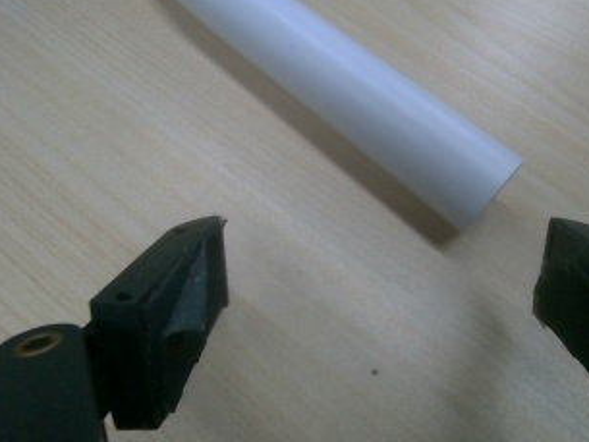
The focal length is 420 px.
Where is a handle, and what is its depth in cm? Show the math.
Location: (389, 124)
Opposite edges: (311, 111), (360, 46)
Span in the image = √((360 − 311)² + (111 − 46)²) = 81 px
Real span ≈ 2.5 cm
Distance = focal length × real span ÷ span in the image = 420 × 2.5 ÷ 81 = 13.0 cm
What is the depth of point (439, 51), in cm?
16.2
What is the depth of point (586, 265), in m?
0.079
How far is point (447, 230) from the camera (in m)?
0.131
